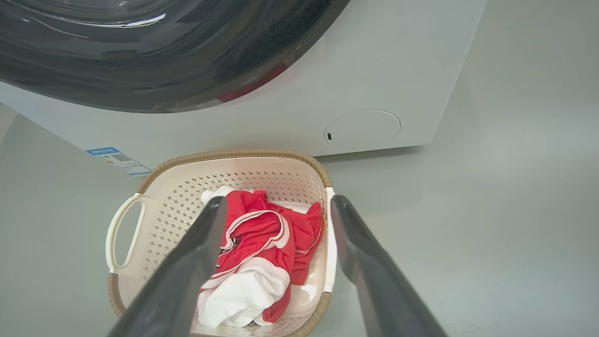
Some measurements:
lens-to-spot at (527, 325) distance	12.2 inches
camera range to the spot at (89, 23)	10.1 inches
distance from the spot at (451, 221) to the spot at (206, 70)	15.8 inches
camera distance the spot at (215, 128) minus the spot at (173, 82)	4.6 inches
